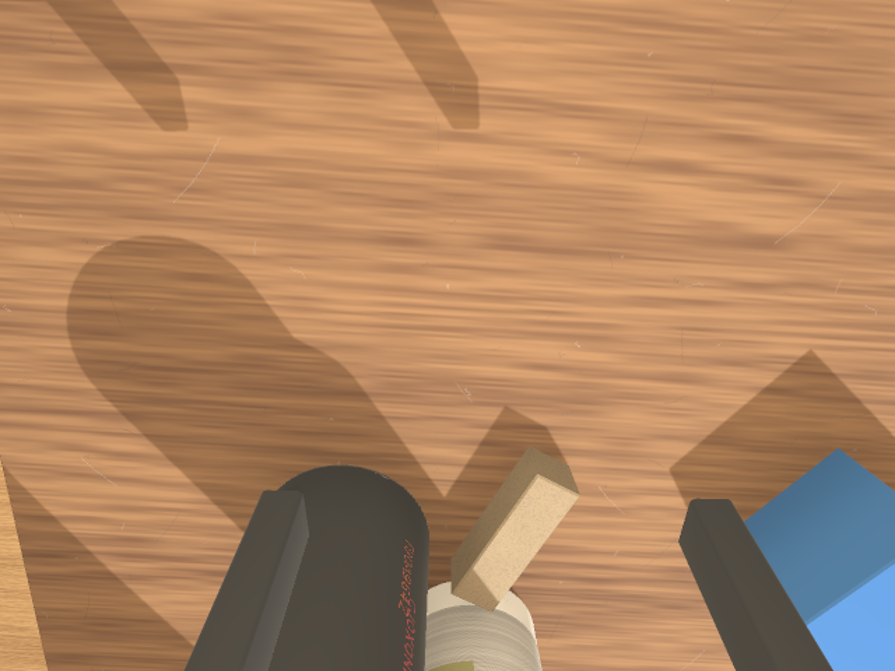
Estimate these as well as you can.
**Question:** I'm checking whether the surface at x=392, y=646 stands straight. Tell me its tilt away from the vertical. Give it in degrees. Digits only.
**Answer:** 0

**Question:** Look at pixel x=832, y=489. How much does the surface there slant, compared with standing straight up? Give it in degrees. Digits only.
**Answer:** 0

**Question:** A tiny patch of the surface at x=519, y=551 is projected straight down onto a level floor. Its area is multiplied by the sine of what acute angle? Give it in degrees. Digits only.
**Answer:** 90

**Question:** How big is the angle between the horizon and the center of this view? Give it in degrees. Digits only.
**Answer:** 71

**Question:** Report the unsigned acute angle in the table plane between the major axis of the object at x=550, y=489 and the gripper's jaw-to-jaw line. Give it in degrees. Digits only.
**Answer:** 61

